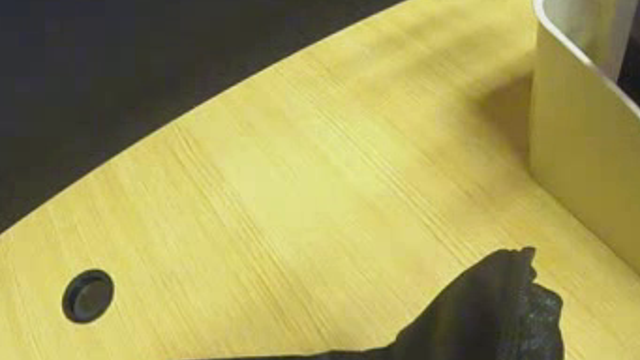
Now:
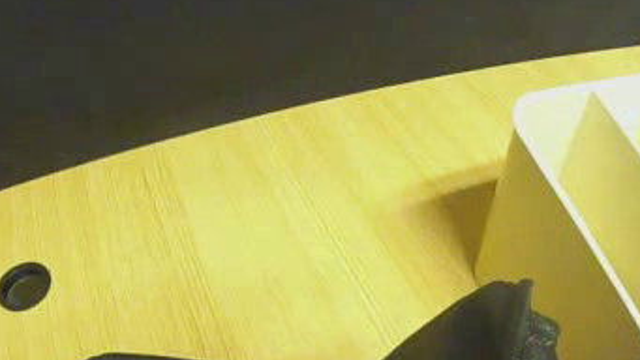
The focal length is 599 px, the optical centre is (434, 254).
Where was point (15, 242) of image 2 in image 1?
[67, 255]
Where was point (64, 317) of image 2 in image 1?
[136, 315]
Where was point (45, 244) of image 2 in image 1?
[97, 249]
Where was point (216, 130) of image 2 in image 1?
[233, 91]
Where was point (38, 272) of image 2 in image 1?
[98, 278]
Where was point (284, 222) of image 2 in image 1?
[329, 165]
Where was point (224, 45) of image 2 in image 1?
[215, 7]
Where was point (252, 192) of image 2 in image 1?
[288, 143]
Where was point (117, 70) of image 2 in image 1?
[115, 59]
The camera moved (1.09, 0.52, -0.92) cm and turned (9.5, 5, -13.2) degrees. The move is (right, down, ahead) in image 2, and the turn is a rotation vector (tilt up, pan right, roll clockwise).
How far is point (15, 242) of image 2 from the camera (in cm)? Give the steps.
Same point in image 1: (67, 255)
Lens distortion: too large to triangulate
Estimated depth ≈ 49.4 cm
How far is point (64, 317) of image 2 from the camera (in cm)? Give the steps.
Same point in image 1: (136, 315)
Lens distortion: too large to triangulate
Estimated depth ≈ 45.3 cm
